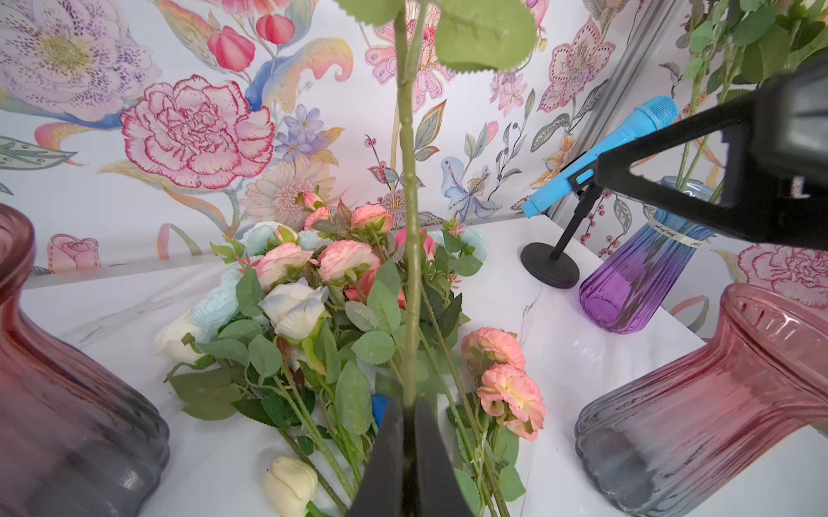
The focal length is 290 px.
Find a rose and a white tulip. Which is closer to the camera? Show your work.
Rose: at (291, 481), depth ≈ 22.3 cm
White tulip: at (170, 347), depth ≈ 27.5 cm
Comparison: 22.3 < 27.5
Answer: rose
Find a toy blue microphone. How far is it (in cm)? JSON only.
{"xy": [653, 115], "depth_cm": 39.7}
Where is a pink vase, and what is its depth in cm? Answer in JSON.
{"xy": [671, 433], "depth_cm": 24.3}
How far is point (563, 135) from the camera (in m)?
0.657
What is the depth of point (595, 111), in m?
0.653
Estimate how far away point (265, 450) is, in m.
0.262
